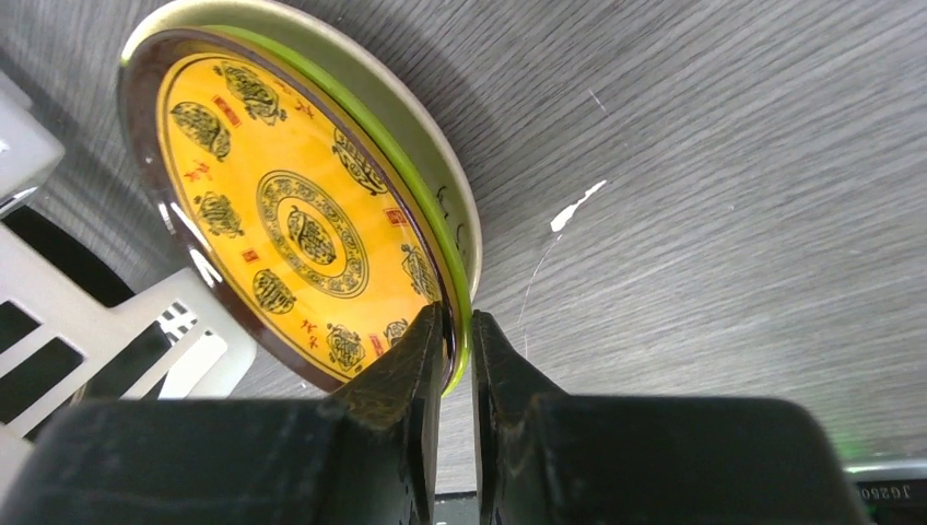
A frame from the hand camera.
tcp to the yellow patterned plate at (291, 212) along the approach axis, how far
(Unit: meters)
0.06 meters.
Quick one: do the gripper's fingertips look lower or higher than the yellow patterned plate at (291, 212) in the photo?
Lower.
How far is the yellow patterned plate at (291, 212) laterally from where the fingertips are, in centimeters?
7 centimeters to the left.
